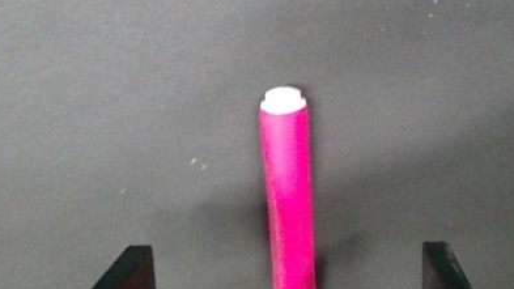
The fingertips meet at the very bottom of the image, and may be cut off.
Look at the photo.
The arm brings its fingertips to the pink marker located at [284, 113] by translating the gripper 0.002 m to the left, 0.054 m up and 0.010 m forward.
